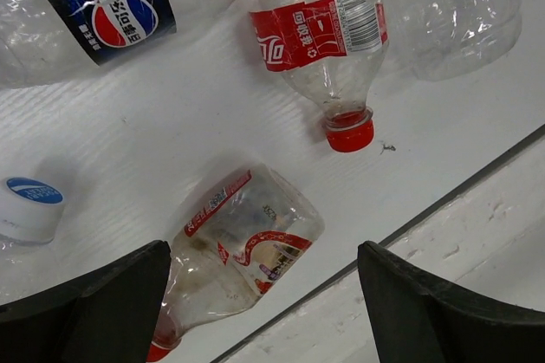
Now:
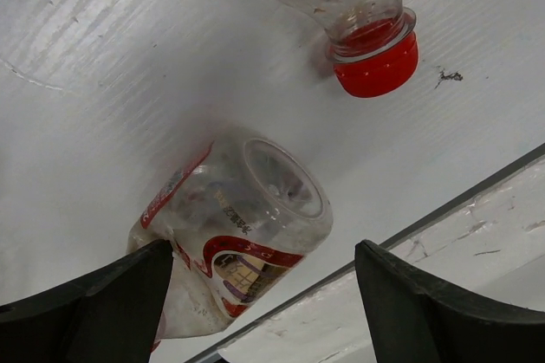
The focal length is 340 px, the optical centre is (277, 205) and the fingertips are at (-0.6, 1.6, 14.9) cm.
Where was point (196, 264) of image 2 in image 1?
[234, 258]
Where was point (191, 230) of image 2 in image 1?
[238, 229]
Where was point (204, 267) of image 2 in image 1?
[242, 258]
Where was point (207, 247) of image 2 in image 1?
[249, 241]
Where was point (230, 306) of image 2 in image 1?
[261, 284]
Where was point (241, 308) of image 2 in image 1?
[268, 285]
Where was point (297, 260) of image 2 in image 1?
[307, 245]
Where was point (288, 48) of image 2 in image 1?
[296, 122]
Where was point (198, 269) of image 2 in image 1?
[235, 261]
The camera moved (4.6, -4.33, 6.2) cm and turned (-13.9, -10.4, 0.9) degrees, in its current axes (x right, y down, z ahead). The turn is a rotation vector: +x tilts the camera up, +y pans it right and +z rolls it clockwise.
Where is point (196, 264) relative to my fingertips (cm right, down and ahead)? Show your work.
Same point in image 1: (234, 258)
Lens distortion: small
With the camera's turn undone = (234, 258) rotated by (13.9, 10.4, -0.9) degrees = (297, 175)
Shift in x = 297 - 196 = 101 px
Pixels from centre = 297 - 277 = 20 px
Depth = (focal length * move right - pixels from centre * move ahead) / shift = (340 * 4.6 - 20 * 6.2) / 101 = (1564 - 124) / 101 = 1440 / 101 = 14.3 cm
Right of the camera = (x - centre x) * depth / focal length = (196 - 277) * 14.3 / 340 = -3.4 cm
Down from the camera = (y - centre y) * depth / focal length = (264 - 205) * 14.3 / 340 = 2.5 cm
Offset = (right, down, depth) - fingertips = (-3.4, 2.5, 14.3) - (-0.6, 1.6, 14.9) = (-2.8, 0.9, -0.6) cm
Between the fingers? maybe
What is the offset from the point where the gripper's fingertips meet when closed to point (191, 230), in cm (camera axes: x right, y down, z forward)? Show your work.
Same point in image 1: (238, 229)
Lens distortion: small
With the camera's turn undone = (238, 229) rotated by (13.9, 10.4, -0.9) degrees = (300, 146)
Shift in x = 300 - 191 = 109 px
Pixels from centre = 300 - 277 = 23 px
Depth = (focal length * move right - pixels from centre * move ahead) / shift = (340 * 4.6 - 23 * 6.2) / 109 = (1564 - 142.6) / 109 = 1421.4 / 109 = 13.0 cm
Right of the camera = (x - centre x) * depth / focal length = (191 - 277) * 13.0 / 340 = -3.3 cm
Down from the camera = (y - centre y) * depth / focal length = (230 - 205) * 13.0 / 340 = 1.0 cm
Offset = (right, down, depth) - fingertips = (-3.3, 1.0, 13.0) - (-0.6, 1.6, 14.9) = (-2.7, -0.6, -1.9) cm
Between the fingers? no
